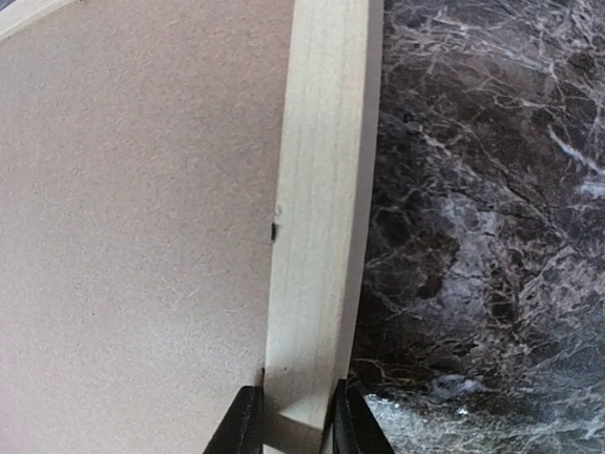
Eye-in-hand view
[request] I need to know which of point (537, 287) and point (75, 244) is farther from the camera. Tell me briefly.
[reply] Comparing point (537, 287) with point (75, 244), the object at greater depth is point (75, 244).
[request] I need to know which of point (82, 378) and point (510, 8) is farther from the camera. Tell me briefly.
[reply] Comparing point (82, 378) with point (510, 8), the object at greater depth is point (82, 378).
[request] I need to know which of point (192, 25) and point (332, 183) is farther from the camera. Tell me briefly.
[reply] Comparing point (192, 25) with point (332, 183), the object at greater depth is point (192, 25).
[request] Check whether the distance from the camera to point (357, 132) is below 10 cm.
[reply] yes
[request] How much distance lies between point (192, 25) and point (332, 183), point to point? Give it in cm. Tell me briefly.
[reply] The vector from point (192, 25) to point (332, 183) has a length of 7.3 cm.
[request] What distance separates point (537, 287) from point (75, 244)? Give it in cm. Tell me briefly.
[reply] Going straight from point (537, 287) to point (75, 244) covers 16.2 cm.
